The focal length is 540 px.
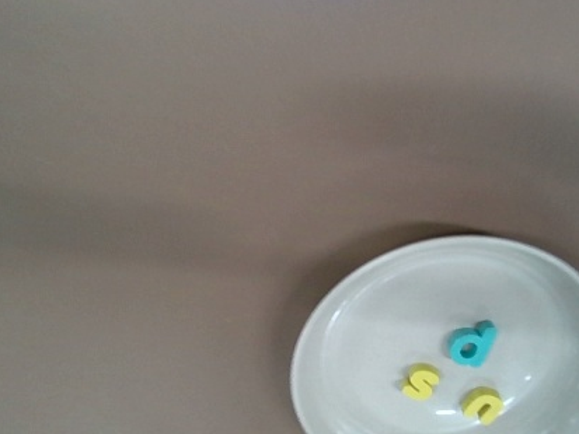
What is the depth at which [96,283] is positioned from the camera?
34.3cm

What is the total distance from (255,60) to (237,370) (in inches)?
7.70

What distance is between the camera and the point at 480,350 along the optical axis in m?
0.320

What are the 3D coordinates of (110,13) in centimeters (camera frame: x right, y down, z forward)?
(-8.7, -9.9, 28.4)

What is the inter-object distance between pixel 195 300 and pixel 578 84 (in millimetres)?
250

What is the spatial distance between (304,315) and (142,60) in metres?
0.170

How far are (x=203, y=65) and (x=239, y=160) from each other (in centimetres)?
5.2

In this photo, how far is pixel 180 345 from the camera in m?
0.355

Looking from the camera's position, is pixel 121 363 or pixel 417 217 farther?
pixel 121 363

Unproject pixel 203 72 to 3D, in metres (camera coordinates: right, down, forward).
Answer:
(-0.043, -0.074, 0.290)

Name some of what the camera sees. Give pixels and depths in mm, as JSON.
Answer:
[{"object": "beige plate", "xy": [548, 297], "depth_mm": 307}]

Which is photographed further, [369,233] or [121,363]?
[121,363]

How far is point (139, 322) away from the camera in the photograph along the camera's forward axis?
1.152 ft

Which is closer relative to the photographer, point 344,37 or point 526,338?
point 344,37

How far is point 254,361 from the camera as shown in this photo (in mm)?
355

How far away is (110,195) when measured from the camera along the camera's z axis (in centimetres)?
32.0

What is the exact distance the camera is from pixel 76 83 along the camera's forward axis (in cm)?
29.9

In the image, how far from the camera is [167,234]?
12.85 inches
